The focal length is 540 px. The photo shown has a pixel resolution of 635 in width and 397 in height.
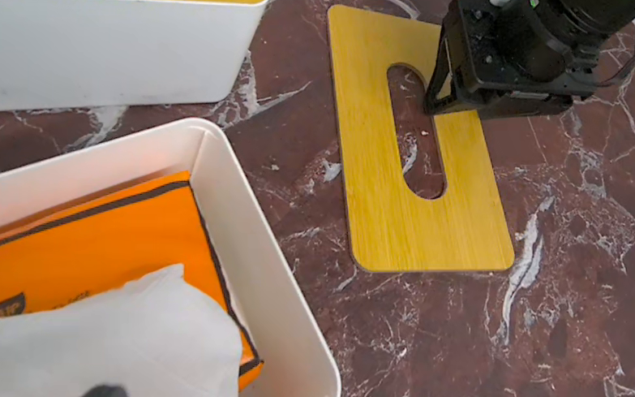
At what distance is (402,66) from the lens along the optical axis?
0.435m

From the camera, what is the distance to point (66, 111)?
0.333 m

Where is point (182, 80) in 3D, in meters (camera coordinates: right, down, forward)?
(-0.079, -0.068, 0.331)

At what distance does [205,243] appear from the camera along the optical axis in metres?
0.243

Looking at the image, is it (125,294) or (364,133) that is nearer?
(125,294)

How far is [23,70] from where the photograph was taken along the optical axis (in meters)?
0.291

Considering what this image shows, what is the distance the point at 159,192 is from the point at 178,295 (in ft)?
0.185

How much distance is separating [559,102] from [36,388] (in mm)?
321

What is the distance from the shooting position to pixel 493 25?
0.335 meters

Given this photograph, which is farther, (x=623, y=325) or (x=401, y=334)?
(x=623, y=325)

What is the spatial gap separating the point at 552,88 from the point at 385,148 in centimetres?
12.4

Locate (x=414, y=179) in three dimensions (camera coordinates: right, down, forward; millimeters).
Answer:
(72, -14, 392)

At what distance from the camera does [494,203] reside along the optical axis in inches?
15.99

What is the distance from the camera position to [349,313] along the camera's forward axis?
33.8 centimetres

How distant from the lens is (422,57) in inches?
17.52

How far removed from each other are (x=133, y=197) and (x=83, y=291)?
4.0cm

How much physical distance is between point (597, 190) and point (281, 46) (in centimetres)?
29.0

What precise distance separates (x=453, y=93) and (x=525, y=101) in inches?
2.04

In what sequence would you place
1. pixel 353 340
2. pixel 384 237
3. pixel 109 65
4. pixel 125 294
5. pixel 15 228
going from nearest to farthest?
pixel 125 294 → pixel 15 228 → pixel 109 65 → pixel 353 340 → pixel 384 237

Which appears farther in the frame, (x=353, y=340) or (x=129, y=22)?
(x=353, y=340)

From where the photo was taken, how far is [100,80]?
0.313 m

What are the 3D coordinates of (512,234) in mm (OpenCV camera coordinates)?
(146, 24, 400)

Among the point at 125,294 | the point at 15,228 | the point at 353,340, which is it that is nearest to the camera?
the point at 125,294
